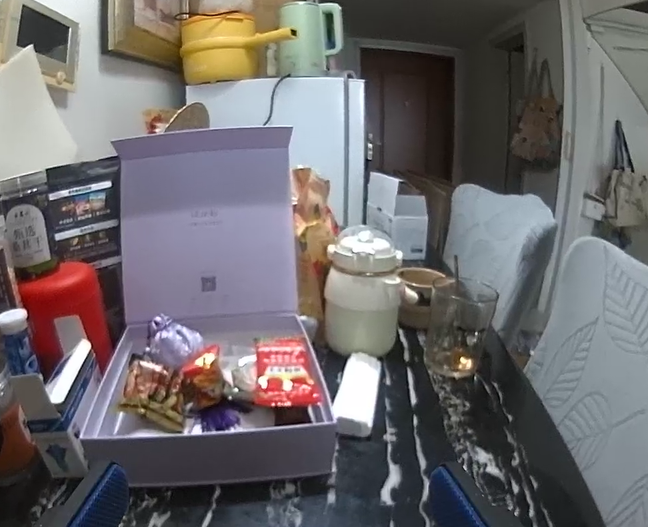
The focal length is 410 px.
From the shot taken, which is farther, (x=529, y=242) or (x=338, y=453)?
(x=529, y=242)

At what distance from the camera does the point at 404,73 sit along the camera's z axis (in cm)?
370.5

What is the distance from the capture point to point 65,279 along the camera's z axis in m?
0.377

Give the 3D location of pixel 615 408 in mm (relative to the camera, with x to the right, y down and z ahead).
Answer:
(342, 142, 365)

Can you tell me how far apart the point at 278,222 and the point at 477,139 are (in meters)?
3.443

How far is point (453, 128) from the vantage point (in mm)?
3773

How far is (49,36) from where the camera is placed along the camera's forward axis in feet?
1.761

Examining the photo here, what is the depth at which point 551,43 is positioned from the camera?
1.841m

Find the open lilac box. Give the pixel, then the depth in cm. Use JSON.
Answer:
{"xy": [220, 459], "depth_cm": 30.4}

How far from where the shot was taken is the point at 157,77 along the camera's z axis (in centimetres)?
106.7

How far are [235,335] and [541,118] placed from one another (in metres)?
2.221

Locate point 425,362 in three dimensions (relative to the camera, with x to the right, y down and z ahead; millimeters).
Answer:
(137, 128, 529)

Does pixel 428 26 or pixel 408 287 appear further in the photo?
pixel 428 26

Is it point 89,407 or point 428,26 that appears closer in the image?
point 89,407

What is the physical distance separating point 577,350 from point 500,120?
10.260 ft

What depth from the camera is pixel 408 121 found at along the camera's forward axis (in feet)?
12.630

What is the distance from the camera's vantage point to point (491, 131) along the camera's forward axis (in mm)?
3210

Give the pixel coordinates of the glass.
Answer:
[460,326]

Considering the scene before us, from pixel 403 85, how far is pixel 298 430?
4.016 meters
